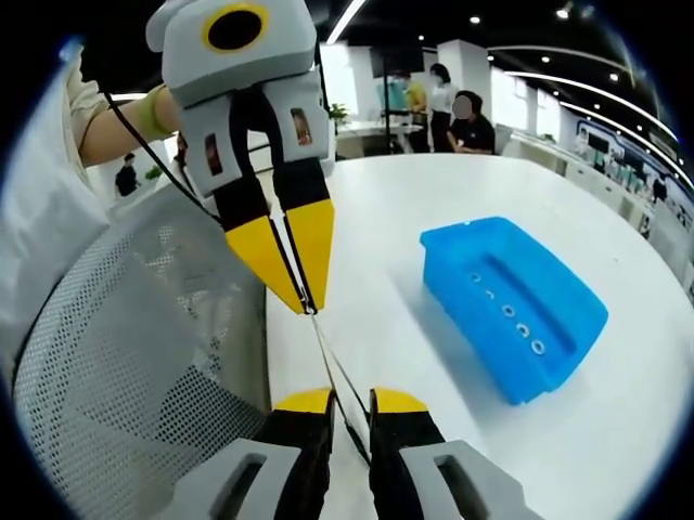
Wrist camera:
Q1. How far into the scene is the tweezers @ (x=345, y=376), counting from the camera? Tell me briefly.
A1. Roughly 16.2 centimetres from the viewpoint.

Q2. Depth-wise, the surface at (x=367, y=126) or the surface at (x=473, y=379): which comes first? Answer in a sentence.
A2. That's the surface at (x=473, y=379).

Q3. Taking the surface at (x=310, y=294) as the closer one, how much farther is the surface at (x=409, y=135)? Tell me briefly.
A3. Roughly 179.4 centimetres farther from the camera.

Q4. What's the z-distance of the surface at (x=367, y=402) from the camera? Tell me briefly.
A4. Maybe 14.5 centimetres.

Q5. Is the surface at (x=518, y=319) or is the surface at (x=266, y=217) the farther one from the camera? Answer in a sentence.
A5. It would be the surface at (x=518, y=319).

Q6. how far apart the surface at (x=367, y=126) and the tweezers @ (x=345, y=376)
Answer in a sentence.
A6. They're about 236.5 centimetres apart.

